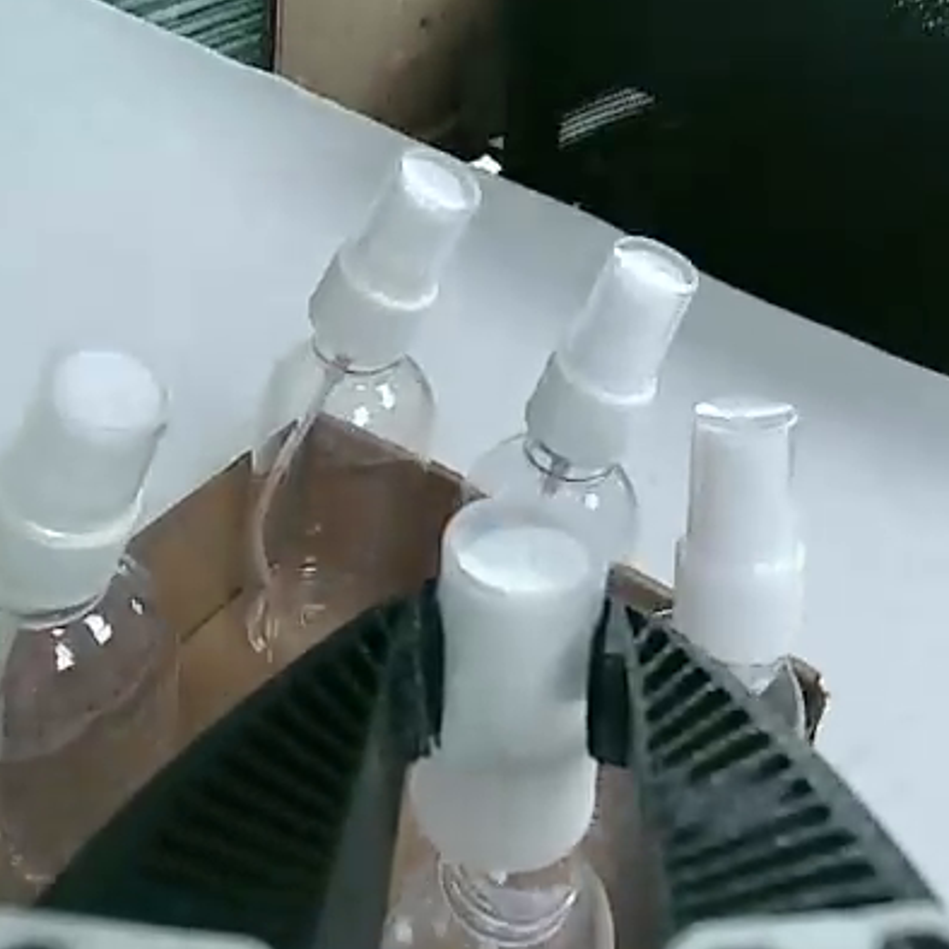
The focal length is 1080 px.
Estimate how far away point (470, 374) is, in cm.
41.6
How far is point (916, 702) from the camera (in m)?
0.342
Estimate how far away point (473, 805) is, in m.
0.150
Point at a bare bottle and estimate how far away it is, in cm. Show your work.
Position in the image: (348, 410)
Edges: (262, 406), (431, 428)
Size in pixels = sqrt((431 - 262)^2 + (428 - 406)^2) = 170 px
Physical size: about 4.0 cm
Distance = focal length * physical size / size in pixels = 1080 * 4.0 / 170 = 25.4 cm
